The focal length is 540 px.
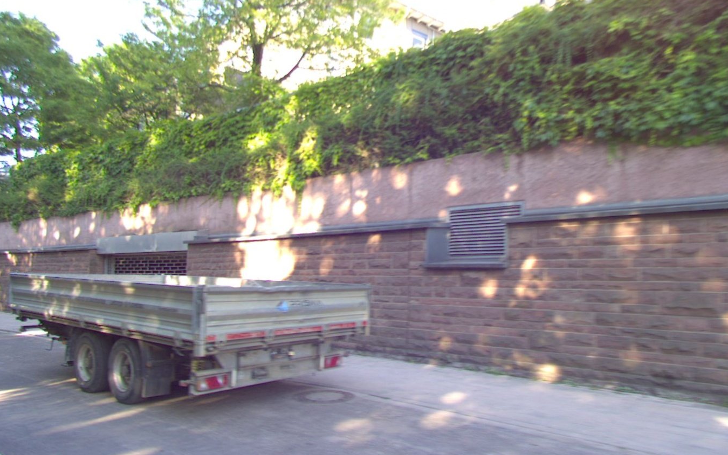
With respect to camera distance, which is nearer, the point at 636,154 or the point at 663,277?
the point at 663,277

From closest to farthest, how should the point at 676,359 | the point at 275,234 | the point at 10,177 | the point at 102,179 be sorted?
the point at 676,359
the point at 275,234
the point at 102,179
the point at 10,177

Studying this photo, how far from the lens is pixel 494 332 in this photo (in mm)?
8156

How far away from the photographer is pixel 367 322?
6.91 meters

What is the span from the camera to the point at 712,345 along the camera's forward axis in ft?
20.4

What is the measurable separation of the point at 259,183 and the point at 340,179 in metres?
2.87

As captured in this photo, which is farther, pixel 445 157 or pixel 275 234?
pixel 275 234

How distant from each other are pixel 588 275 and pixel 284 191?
24.6ft

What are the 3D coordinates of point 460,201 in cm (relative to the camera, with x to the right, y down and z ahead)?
(173, -44, 955)

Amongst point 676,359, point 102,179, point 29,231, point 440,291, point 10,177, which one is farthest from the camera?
point 10,177

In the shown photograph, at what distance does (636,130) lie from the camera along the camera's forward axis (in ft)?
24.8

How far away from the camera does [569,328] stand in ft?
24.3

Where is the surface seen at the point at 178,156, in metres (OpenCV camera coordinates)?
(-5.38, -1.98, 16.09)

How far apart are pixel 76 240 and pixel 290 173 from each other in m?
11.2

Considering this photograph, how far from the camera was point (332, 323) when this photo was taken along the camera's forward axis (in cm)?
643

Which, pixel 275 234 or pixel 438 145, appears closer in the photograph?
pixel 438 145

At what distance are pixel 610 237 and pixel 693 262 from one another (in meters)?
1.07

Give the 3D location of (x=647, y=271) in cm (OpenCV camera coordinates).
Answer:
(366, 55, 677)

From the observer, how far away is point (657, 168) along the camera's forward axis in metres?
7.45

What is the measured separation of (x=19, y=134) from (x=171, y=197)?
16.4 meters

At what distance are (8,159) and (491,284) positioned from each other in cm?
2960

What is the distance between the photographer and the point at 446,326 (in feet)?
28.7

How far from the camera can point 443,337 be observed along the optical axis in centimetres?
874
